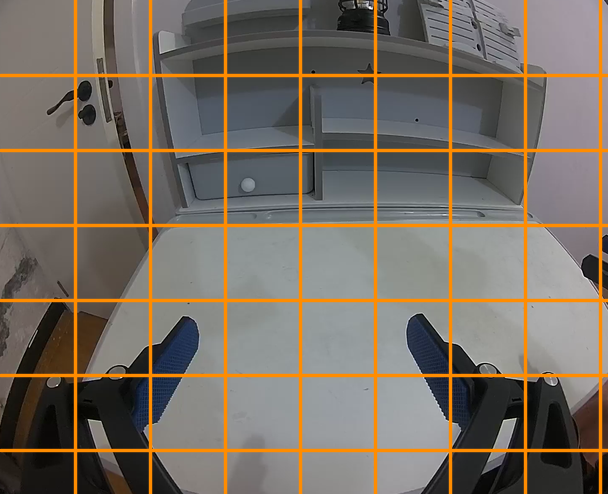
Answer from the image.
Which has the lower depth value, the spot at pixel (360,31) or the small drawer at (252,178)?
the spot at pixel (360,31)

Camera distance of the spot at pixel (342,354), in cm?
about 22.5 centimeters

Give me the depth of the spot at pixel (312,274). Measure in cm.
about 31.3 centimeters

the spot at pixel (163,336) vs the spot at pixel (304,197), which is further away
the spot at pixel (304,197)

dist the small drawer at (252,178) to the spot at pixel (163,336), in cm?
about 30.3 centimeters

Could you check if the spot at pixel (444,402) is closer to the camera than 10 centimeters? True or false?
true

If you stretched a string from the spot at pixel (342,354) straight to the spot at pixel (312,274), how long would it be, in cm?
about 11.3 centimeters

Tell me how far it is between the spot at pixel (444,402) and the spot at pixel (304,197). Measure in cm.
about 41.7 centimeters

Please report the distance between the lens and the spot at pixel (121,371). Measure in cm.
about 6.2 centimeters

